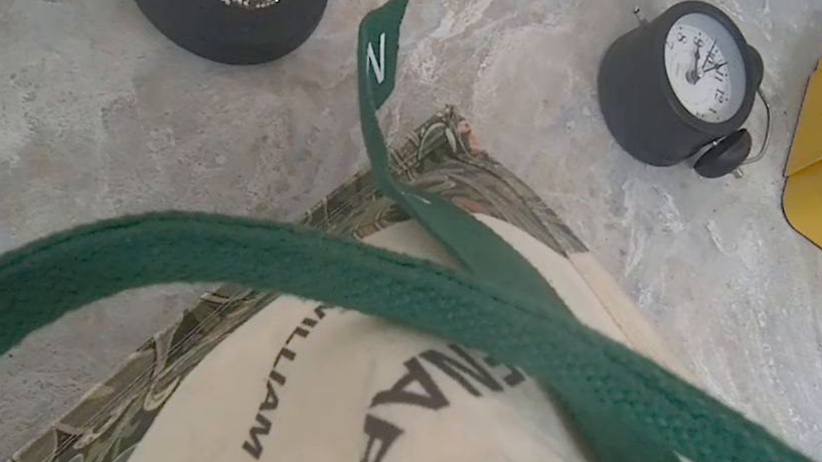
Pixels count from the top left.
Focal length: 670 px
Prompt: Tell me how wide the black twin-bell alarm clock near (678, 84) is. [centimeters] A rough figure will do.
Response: About 9 centimeters.

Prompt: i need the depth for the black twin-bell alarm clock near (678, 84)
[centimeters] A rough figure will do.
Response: About 41 centimeters.

